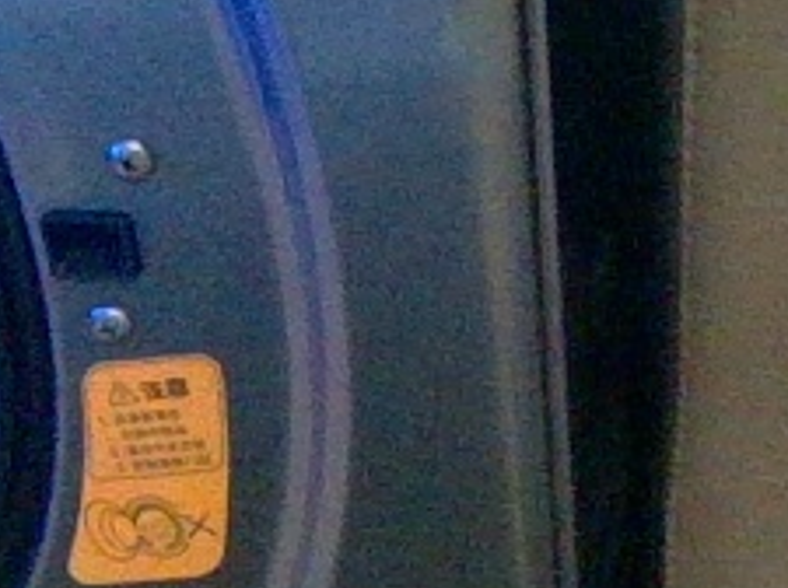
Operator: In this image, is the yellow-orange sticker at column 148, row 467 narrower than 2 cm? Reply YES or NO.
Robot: NO
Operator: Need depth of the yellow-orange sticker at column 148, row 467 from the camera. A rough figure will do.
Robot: 30 cm
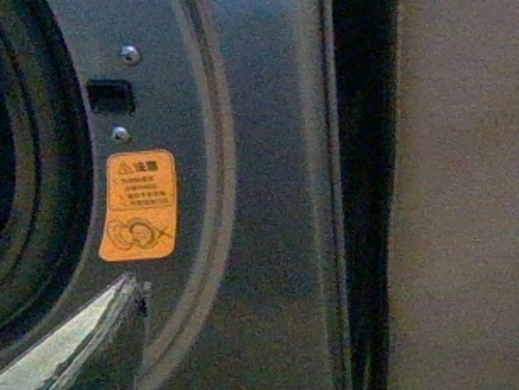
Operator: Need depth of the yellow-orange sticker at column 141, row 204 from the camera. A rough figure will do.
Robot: 30 cm
